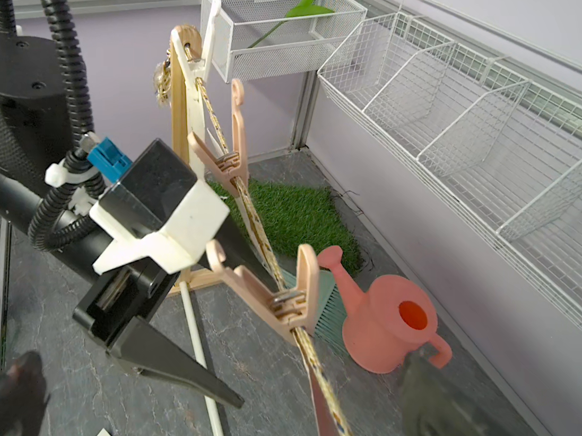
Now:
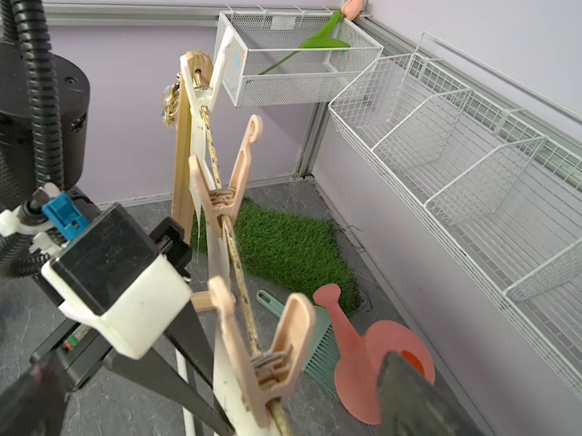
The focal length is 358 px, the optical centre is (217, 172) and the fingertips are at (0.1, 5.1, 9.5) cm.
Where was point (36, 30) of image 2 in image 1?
out of view
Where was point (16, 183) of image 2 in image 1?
[29, 160]
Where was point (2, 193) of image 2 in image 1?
[17, 170]
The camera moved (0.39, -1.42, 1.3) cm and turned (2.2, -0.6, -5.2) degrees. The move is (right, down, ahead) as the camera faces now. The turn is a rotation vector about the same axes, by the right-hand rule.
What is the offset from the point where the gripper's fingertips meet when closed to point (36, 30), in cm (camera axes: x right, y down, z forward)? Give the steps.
Same point in image 1: out of view, so can't triangulate
Estimated depth ≈ 12.6 cm
Right of the camera ≈ -6.4 cm
Down from the camera ≈ -4.7 cm
Offset = (right, down, depth) − fingertips = (-6.4, -4.7, 12.6) − (0.1, 5.1, 9.5) = (-6.5, -9.8, 3.1) cm
Between the fingers? no
